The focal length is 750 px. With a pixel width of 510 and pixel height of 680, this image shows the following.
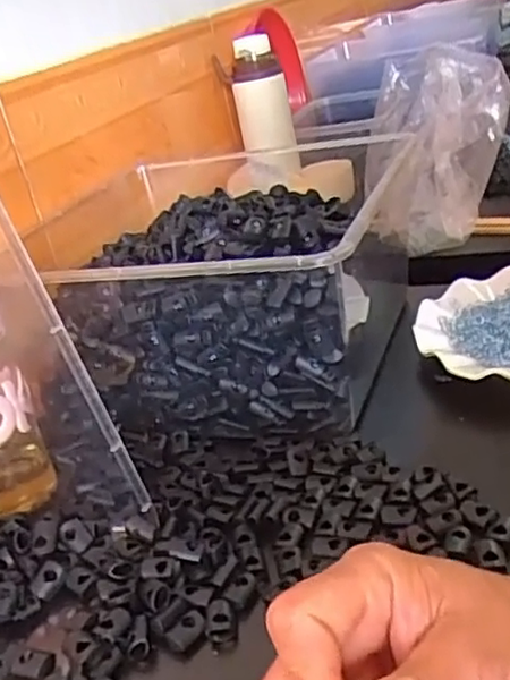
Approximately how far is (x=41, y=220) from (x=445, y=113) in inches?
16.21

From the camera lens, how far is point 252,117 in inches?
40.08

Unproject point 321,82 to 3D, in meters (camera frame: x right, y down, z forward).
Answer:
(0.112, -0.433, 1.280)

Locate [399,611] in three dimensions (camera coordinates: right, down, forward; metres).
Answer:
(0.048, 0.090, 0.246)

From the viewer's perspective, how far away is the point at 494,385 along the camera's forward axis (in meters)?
0.513

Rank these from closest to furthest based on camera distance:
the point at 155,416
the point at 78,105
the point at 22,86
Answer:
1. the point at 155,416
2. the point at 22,86
3. the point at 78,105

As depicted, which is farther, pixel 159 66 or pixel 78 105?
pixel 159 66

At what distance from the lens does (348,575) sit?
246mm

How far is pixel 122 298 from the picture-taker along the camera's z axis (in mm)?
534

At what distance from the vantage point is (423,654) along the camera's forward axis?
23.4 cm

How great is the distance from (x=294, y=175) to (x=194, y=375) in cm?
49.9

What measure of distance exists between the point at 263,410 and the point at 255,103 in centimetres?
59.1

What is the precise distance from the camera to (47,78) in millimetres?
673

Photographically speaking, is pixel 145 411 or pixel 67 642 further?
pixel 145 411

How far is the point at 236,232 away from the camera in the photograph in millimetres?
521

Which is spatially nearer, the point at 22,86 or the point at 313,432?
the point at 313,432

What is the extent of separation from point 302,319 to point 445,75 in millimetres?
465

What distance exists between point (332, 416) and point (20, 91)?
1.259 ft

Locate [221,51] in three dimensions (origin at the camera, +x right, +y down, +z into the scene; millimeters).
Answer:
(-45, -394, 1044)

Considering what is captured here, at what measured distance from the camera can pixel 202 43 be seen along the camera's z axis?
3.179ft

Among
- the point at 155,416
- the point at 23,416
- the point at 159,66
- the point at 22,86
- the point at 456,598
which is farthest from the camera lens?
the point at 159,66

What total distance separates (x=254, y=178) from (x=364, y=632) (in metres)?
0.762

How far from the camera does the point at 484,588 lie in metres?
0.253
